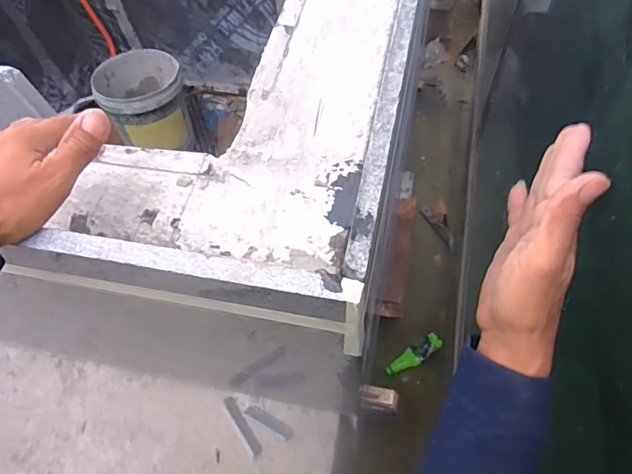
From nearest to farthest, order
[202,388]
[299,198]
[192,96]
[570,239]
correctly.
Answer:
[570,239] → [299,198] → [202,388] → [192,96]

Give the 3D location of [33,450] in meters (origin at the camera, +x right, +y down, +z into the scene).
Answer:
(-0.456, 0.344, 0.761)

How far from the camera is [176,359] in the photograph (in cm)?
82.7

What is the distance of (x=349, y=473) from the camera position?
1222mm

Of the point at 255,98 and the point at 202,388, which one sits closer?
the point at 255,98

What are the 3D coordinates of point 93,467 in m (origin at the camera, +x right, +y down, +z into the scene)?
(-0.350, 0.362, 0.742)

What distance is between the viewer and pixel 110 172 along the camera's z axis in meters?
0.523

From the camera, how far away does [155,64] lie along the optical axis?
68.31 inches

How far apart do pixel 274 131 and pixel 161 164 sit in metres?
0.130

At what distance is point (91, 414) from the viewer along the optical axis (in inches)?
30.90

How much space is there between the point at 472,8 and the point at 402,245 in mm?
1173

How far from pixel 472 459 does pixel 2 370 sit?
830 millimetres

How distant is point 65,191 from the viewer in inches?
14.39

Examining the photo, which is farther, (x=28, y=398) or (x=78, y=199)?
(x=28, y=398)

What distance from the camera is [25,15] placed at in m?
1.644

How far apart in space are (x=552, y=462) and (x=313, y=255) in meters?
0.881

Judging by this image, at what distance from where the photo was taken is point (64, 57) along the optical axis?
1.809 m

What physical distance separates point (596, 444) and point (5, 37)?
2043 millimetres

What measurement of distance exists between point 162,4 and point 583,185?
1.809 m

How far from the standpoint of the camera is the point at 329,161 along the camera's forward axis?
0.502 meters

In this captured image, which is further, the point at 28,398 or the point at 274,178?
the point at 28,398

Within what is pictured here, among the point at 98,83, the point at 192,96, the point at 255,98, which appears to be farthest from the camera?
the point at 192,96

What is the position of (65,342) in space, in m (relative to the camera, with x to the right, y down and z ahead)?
(-0.464, 0.196, 0.874)
